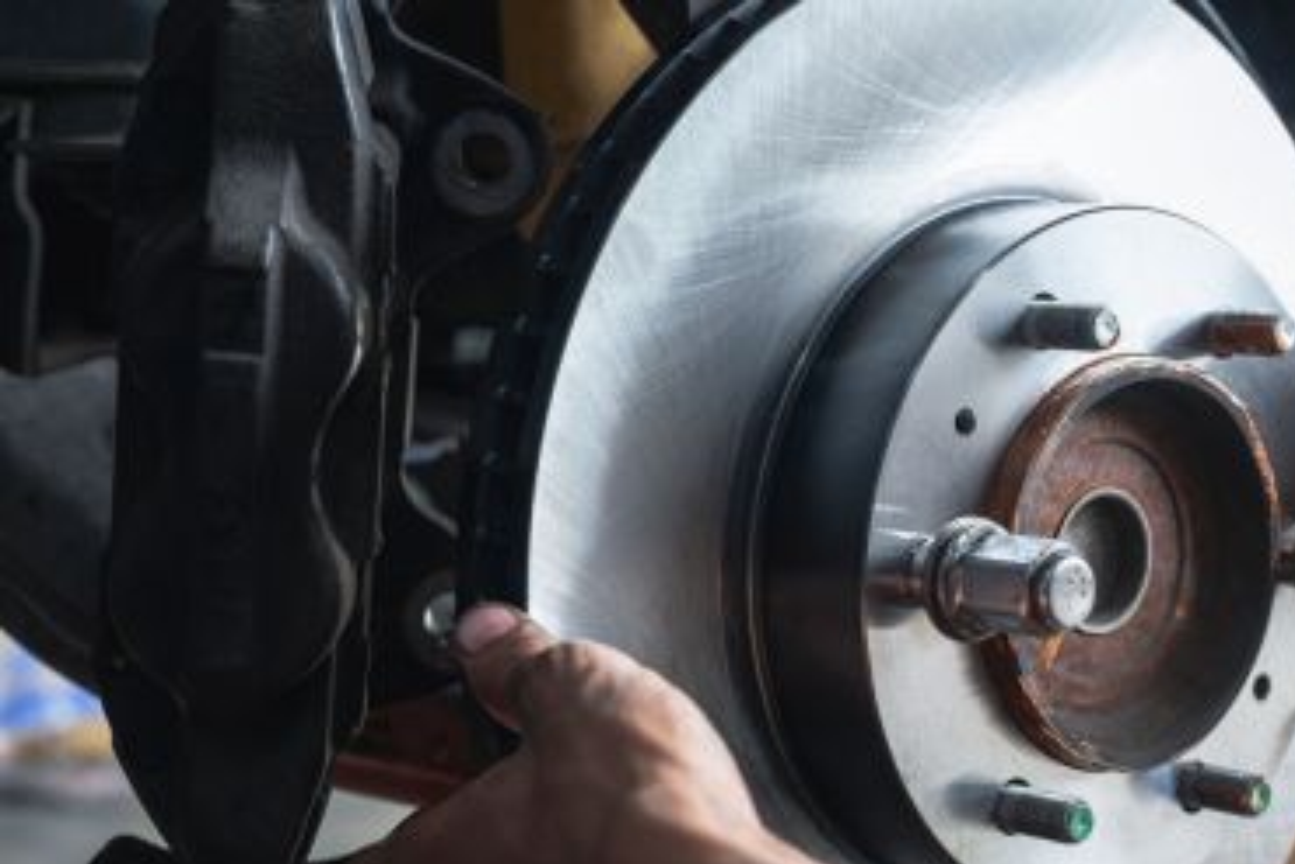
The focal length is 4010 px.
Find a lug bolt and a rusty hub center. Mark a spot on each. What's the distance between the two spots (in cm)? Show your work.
Lug bolt: at (1002, 582), depth ~ 95.3 cm
Rusty hub center: at (1146, 557), depth ~ 103.4 cm
Gap in the image plane ~ 3.7 cm
Depth gap = 103.4 - 95.3 = 8.1 cm
Total distance = sqrt(gap in the image plane**2 + depth gap**2) = sqrt(3.7**2 + 8.1**2) = 8.9 cm
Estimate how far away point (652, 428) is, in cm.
96.4
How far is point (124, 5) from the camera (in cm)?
104.2
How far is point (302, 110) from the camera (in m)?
0.920
